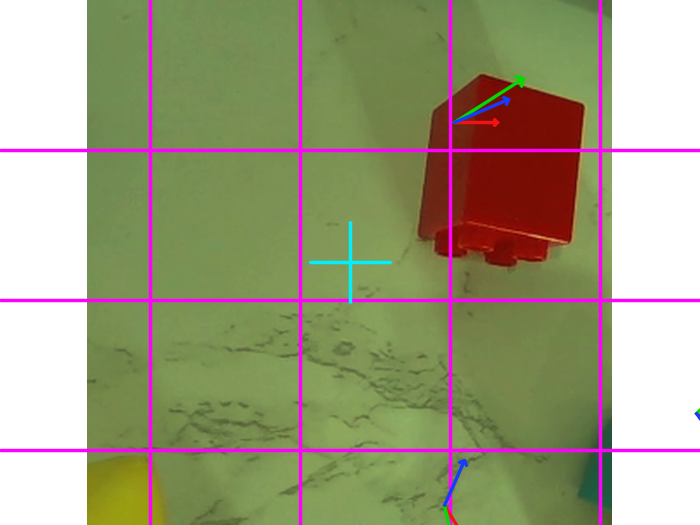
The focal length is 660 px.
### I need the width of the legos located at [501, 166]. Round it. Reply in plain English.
About 4 cm, judging by the image.

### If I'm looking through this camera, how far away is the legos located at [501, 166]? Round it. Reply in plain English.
That's 17 cm.

